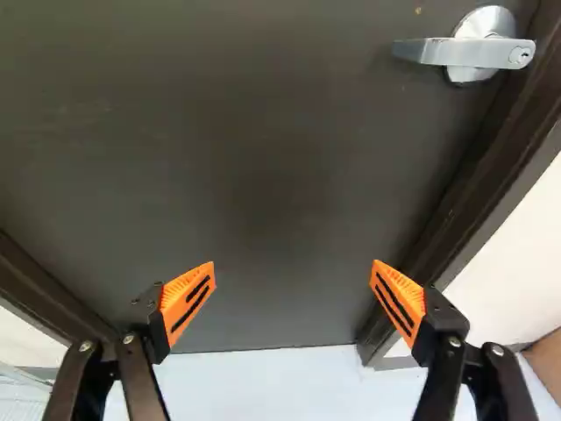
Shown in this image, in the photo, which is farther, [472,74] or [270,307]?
[270,307]

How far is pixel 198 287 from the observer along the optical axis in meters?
0.164

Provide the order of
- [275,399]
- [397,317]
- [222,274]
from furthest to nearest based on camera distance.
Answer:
1. [275,399]
2. [222,274]
3. [397,317]

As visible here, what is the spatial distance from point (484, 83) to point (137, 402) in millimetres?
475

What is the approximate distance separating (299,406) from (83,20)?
1.126 m

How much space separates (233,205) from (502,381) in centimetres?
38.3

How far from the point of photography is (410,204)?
42.0 centimetres

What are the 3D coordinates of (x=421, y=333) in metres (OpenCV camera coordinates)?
(0.074, 0.063, 0.114)

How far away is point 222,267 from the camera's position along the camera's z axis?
0.518m

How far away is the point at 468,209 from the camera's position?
368mm

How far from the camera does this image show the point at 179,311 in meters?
0.135

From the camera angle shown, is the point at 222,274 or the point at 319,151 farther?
the point at 222,274

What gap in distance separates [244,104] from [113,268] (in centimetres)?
49.5

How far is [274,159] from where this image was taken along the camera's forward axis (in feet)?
1.128

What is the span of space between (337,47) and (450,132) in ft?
0.734

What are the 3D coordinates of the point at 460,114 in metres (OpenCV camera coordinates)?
(0.262, -0.161, 0.312)

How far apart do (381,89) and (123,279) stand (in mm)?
681

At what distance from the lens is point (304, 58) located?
260 mm

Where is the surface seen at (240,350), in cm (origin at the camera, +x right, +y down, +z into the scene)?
(-20.5, 56.3, 90.1)

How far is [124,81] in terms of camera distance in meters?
0.264

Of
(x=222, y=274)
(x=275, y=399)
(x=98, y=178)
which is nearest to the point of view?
(x=98, y=178)

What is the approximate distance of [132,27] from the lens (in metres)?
0.232

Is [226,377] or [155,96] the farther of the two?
[226,377]
